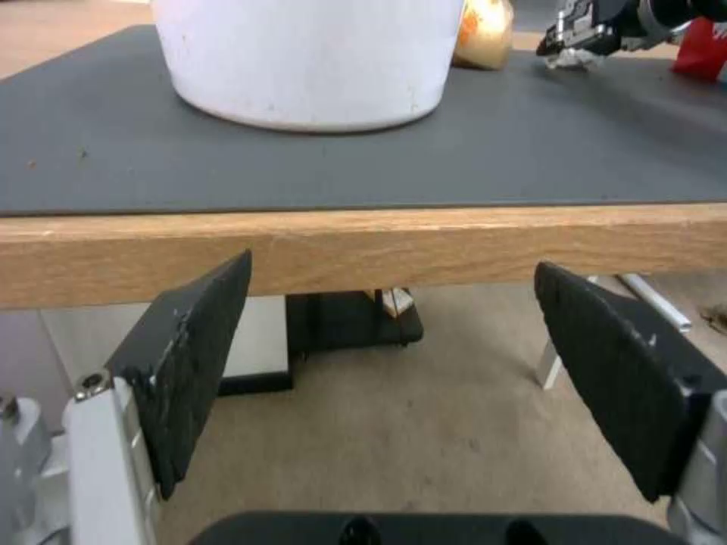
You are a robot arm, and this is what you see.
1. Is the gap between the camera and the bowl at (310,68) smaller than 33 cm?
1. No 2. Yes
2. Yes
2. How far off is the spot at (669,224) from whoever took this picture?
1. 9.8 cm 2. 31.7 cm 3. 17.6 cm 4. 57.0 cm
3. 17.6 cm
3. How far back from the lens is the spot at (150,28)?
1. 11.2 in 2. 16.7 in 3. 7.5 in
2. 16.7 in
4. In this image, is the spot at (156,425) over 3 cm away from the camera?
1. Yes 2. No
1. Yes
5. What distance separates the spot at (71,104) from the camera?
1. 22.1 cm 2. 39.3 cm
1. 22.1 cm
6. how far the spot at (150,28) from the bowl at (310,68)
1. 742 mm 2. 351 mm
2. 351 mm
